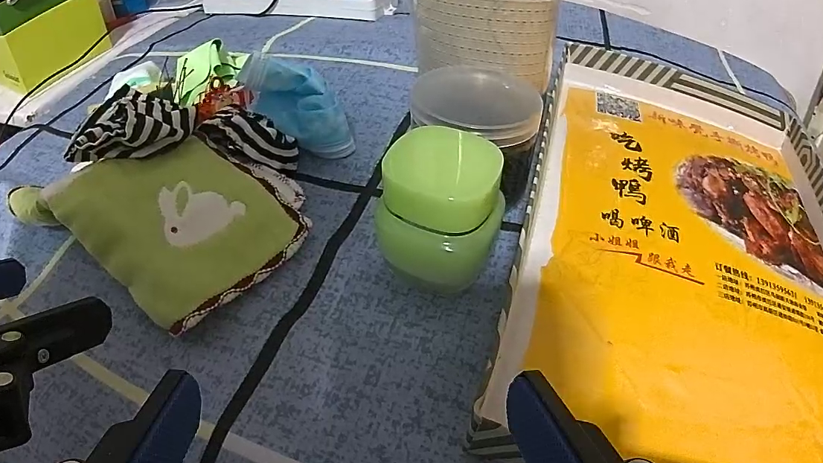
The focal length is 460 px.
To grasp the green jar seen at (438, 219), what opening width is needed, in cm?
5.3 centimetres
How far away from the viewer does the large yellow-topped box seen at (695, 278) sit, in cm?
19.0 centimetres
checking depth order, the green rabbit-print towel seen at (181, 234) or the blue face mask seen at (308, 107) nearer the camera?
the green rabbit-print towel
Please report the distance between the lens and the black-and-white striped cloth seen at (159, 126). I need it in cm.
22.2 centimetres
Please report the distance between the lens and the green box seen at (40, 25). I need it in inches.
17.0 inches
